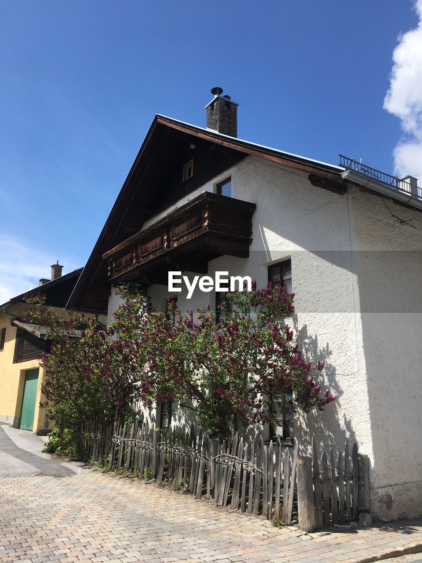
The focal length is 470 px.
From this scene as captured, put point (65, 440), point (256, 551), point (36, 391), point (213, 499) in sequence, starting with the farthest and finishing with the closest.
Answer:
point (36, 391) → point (65, 440) → point (213, 499) → point (256, 551)

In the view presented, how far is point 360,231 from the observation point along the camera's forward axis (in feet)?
28.1

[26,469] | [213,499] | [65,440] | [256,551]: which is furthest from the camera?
[65,440]

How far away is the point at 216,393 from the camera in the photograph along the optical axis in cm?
912

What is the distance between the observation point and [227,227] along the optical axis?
10.6 metres

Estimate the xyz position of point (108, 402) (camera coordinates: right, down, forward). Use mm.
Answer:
(-2630, 3106, 12164)

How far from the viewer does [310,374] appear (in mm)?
8695

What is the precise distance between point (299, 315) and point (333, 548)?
4.24 m

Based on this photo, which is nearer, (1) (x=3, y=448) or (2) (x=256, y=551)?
(2) (x=256, y=551)

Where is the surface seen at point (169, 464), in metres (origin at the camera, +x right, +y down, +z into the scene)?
(-0.85, 3.70, 9.55)

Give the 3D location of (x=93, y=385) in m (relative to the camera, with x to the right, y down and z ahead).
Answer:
(-3.10, 2.73, 12.47)

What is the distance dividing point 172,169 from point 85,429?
8.22 metres

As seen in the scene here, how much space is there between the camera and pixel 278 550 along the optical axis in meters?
5.79

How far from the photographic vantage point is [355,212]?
28.3 feet

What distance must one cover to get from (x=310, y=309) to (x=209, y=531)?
4.28 m

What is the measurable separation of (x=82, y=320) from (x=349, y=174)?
364 inches

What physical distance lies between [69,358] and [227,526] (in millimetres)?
7830

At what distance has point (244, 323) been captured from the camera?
8938mm

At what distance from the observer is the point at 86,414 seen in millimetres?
12977

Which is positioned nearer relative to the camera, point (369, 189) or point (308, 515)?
point (308, 515)

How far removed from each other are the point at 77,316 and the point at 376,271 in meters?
8.60

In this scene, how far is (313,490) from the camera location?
661 cm

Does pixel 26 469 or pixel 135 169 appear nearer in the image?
pixel 26 469
